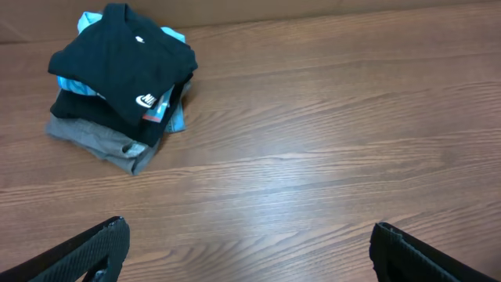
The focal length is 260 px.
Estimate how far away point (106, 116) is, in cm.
45.8
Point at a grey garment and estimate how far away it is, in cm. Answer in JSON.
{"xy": [133, 164], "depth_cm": 53.2}
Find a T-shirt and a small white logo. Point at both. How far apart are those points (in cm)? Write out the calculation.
T-shirt: pixel (124, 58), depth ≈ 40.5 cm
Small white logo: pixel (145, 100), depth ≈ 41.3 cm
Offset in the image plane ≈ 7.3 cm
Depth offset = 41.3 - 40.5 = 0.8 cm
Distance = √(offset in the image plane² + depth offset²) = √(7.3² + 0.8²) = 7.3 cm
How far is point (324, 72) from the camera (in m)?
0.635
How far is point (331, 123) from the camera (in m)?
0.589
